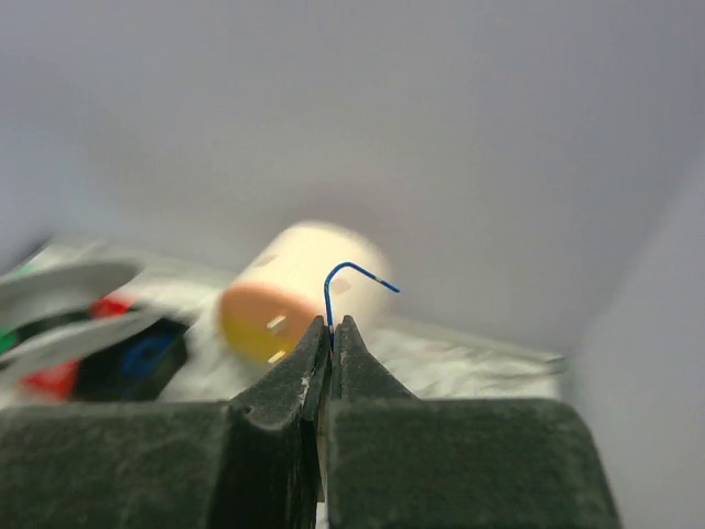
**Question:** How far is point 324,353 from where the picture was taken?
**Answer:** Close to 10.8 centimeters.

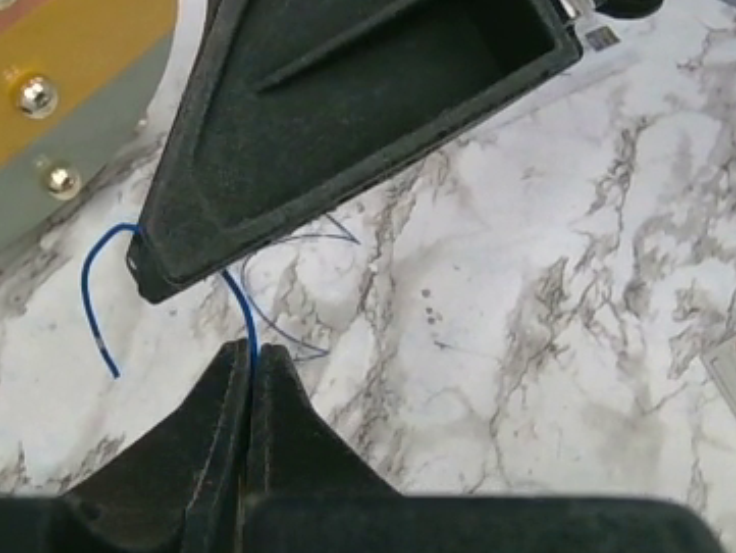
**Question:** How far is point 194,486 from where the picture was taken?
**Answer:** Close to 8.2 centimeters.

